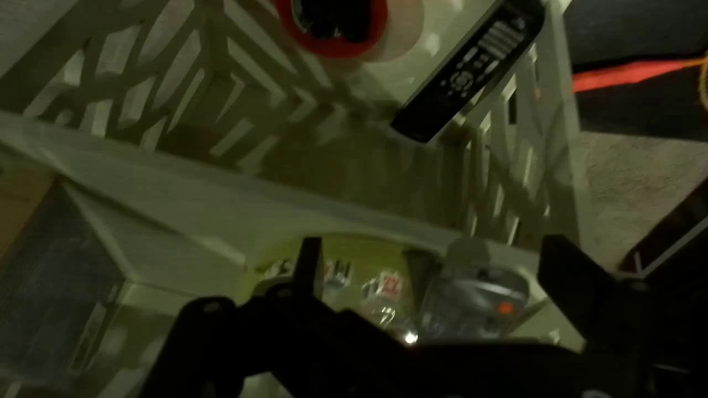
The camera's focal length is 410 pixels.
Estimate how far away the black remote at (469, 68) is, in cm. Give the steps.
Actual size ≈ 5.4 cm
Edge pixels: (454, 54), (487, 84)
Size in pixels = √((487 − 454)² + (84 − 54)²) = 45 px
Depth = focal length × actual size ÷ size in pixels = 410 × 5.4 ÷ 45 = 49.2 cm
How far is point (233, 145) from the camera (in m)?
0.531
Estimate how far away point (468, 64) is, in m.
0.465
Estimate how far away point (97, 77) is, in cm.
33.2
